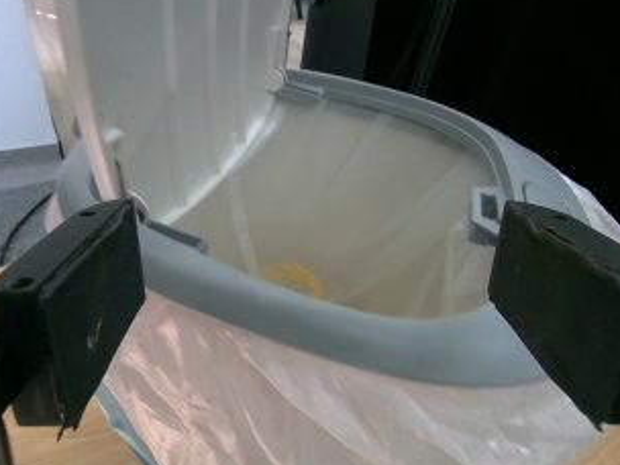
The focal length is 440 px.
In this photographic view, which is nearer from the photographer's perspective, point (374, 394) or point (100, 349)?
point (100, 349)

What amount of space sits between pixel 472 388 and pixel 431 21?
1639 millimetres

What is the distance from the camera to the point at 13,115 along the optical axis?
1.420 m

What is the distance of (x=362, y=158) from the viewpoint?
0.279 m

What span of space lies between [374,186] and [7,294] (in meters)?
0.238

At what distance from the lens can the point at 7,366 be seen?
63 millimetres

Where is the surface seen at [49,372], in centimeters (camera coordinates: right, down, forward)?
(-4.0, 2.2, 6.6)

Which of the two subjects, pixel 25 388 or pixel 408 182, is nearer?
pixel 25 388

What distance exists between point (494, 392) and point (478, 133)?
0.506ft

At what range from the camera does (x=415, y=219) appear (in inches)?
10.68

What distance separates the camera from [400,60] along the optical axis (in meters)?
1.752

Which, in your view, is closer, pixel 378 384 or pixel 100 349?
pixel 100 349

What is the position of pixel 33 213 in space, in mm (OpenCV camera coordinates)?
(-880, -62, 1363)

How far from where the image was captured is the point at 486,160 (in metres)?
0.226

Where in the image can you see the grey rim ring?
(337, 327)

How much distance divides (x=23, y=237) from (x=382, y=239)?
1.339 m

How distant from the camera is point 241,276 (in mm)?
128

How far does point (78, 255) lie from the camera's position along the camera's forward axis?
0.075m
